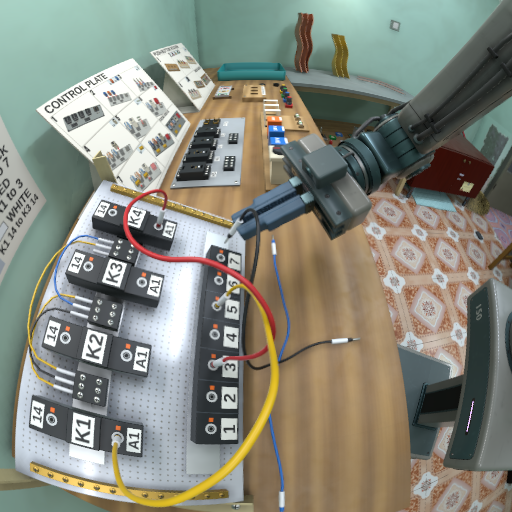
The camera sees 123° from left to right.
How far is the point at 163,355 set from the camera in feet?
0.71

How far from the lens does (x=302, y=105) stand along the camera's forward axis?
0.80 metres

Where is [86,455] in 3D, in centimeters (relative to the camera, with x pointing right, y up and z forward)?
(-15.1, -17.8, 11.9)

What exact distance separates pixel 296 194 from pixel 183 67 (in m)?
0.91

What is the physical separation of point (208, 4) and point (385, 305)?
6.626 ft

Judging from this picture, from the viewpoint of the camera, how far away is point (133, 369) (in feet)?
0.57

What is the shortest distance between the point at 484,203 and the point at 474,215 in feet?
0.80

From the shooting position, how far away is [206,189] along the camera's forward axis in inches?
18.44

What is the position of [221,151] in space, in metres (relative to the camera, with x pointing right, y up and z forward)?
(-0.086, 0.260, 0.550)

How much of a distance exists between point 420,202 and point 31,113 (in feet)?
7.68

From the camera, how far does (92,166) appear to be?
16.21 inches

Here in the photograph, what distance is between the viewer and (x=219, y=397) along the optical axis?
0.20 m

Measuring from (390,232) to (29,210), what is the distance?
5.908ft

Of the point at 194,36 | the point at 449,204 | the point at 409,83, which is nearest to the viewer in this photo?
the point at 194,36

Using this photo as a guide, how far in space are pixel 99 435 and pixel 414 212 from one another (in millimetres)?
2108

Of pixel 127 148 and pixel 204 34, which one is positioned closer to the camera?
pixel 127 148

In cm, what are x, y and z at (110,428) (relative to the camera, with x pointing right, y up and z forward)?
(-12.0, -14.2, 13.4)

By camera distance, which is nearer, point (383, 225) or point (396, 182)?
point (383, 225)

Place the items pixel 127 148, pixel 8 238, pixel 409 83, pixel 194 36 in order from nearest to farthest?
1. pixel 8 238
2. pixel 127 148
3. pixel 194 36
4. pixel 409 83

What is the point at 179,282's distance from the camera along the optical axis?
0.27 metres

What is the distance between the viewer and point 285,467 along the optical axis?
0.643 feet

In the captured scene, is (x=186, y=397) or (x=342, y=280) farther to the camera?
(x=342, y=280)

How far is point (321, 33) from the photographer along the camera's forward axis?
1.16 m
